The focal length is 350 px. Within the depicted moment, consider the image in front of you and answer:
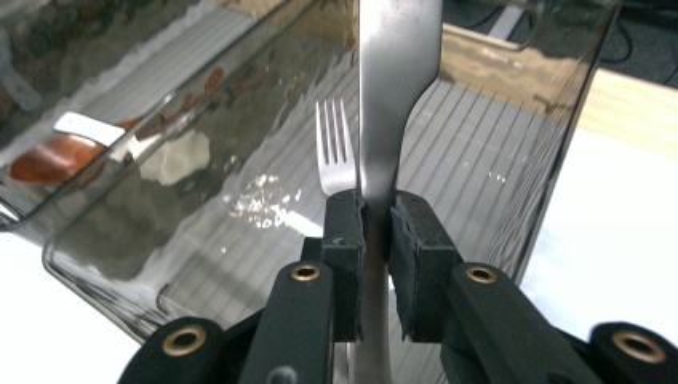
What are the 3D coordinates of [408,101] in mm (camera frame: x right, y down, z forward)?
(18, -24, 91)

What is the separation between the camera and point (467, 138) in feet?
0.78

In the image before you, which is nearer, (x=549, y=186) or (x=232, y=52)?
(x=549, y=186)

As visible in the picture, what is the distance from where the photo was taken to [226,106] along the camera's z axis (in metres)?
0.20

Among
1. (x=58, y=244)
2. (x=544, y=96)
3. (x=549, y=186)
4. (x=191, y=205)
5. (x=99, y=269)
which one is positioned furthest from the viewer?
(x=544, y=96)

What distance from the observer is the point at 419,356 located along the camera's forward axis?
17.1 centimetres

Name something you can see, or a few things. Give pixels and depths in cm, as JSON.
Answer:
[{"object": "silver metal utensil", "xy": [395, 80], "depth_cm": 8.9}, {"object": "fork", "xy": [331, 152], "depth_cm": 23.7}]

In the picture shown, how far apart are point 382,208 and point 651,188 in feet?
0.67

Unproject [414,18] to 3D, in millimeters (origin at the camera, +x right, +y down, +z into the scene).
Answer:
(19, -42, 85)

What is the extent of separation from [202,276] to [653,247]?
0.25m

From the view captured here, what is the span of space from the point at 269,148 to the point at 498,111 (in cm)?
16.4

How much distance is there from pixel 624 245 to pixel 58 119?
0.40m

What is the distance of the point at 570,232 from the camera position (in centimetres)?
19.7

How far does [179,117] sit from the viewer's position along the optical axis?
0.17 metres

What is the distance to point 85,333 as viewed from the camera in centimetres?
18.7

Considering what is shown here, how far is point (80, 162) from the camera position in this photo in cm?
23.2

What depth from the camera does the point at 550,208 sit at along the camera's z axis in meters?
0.21

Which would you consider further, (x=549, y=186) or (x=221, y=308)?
(x=221, y=308)
